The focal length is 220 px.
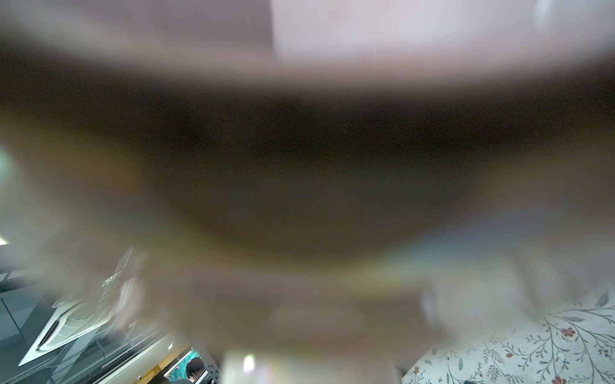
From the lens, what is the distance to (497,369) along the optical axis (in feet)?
1.239

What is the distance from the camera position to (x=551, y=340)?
343mm

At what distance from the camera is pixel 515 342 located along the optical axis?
38.3 cm

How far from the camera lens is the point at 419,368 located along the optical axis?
522mm
